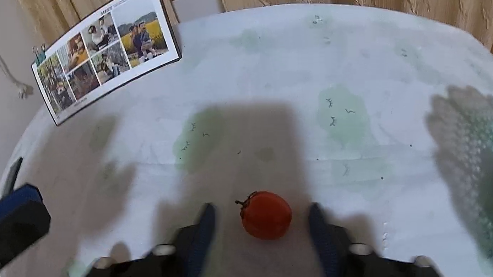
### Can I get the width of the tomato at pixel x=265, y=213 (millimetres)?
27

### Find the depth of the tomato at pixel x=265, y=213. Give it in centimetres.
11.0

